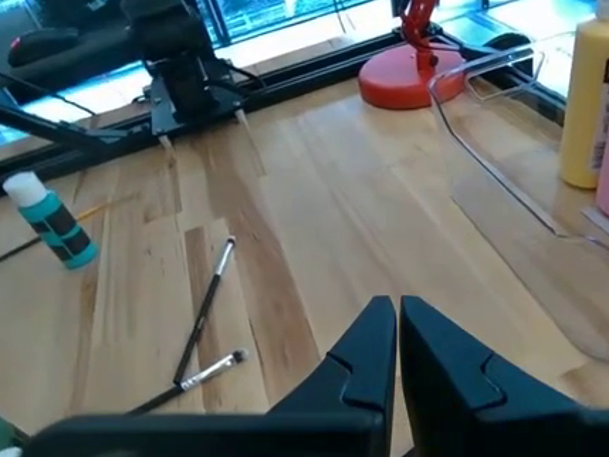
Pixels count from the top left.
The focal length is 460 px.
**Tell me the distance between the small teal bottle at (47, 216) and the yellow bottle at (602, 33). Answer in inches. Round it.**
19 inches.

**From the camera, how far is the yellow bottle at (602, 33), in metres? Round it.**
0.32 metres.

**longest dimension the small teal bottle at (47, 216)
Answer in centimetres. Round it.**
10 centimetres.

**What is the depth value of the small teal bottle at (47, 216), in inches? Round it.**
17 inches.

